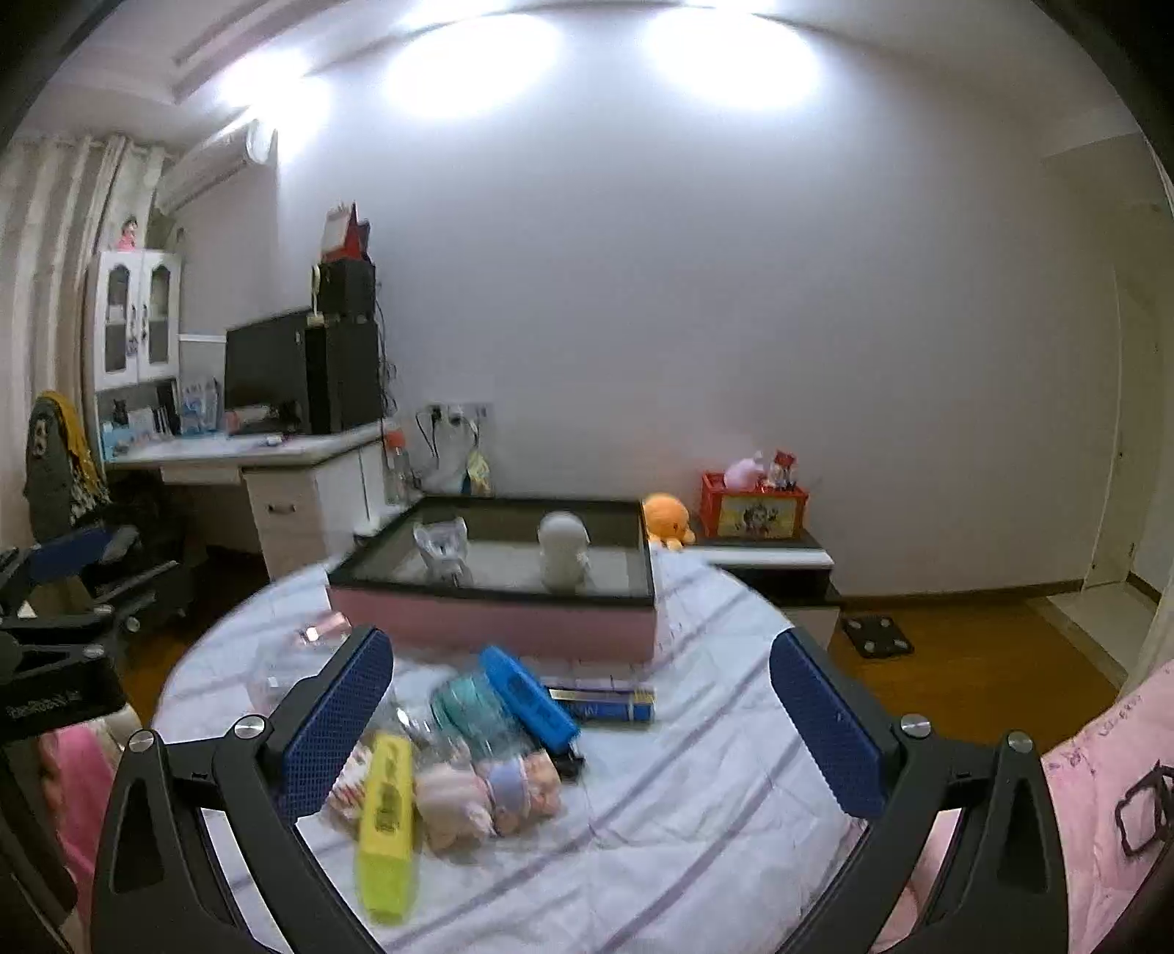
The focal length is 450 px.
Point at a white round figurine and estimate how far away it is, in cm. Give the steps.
Position in the image: (563, 551)
Endpoints: (539, 553), (587, 549)
Size in pixels = √((587 - 539)² + (553 - 549)²) = 48 px
Real size ≈ 4.8 cm
Depth = focal length × real size / size in pixels = 450 × 4.8 / 48 = 45.0 cm
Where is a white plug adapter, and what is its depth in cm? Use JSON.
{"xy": [442, 547], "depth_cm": 46.1}
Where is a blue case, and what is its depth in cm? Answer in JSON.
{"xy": [529, 698], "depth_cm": 26.5}
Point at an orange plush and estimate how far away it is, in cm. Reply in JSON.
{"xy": [665, 518], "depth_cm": 127.8}
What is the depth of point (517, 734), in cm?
24.5
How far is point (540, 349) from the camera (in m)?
1.460
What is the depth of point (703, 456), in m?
1.516
